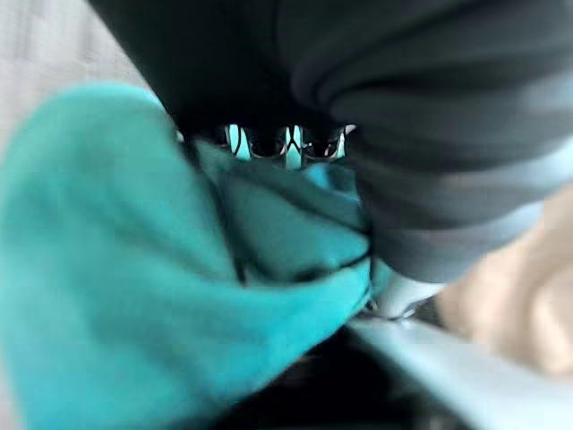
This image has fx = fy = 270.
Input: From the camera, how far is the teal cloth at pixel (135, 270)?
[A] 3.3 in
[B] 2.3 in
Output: A
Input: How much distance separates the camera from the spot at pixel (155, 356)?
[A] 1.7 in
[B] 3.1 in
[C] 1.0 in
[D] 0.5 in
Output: B
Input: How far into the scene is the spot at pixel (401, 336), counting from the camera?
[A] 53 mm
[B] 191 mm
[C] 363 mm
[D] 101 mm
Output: D
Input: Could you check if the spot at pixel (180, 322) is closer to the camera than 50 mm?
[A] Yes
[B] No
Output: B
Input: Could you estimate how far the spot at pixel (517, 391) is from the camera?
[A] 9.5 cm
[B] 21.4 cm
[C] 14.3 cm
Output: A
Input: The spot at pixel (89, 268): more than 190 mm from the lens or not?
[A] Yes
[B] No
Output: B
